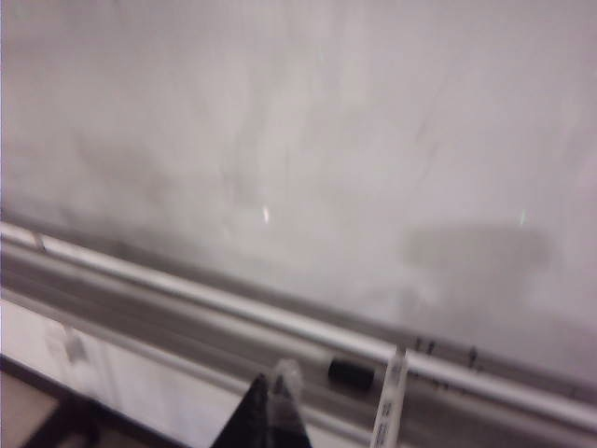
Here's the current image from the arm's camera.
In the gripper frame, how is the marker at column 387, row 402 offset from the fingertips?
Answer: The gripper should go 6.6 centimetres right, 18.6 centimetres down and 13.1 centimetres forward.
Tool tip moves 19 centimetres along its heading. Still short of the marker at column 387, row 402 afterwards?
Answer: no
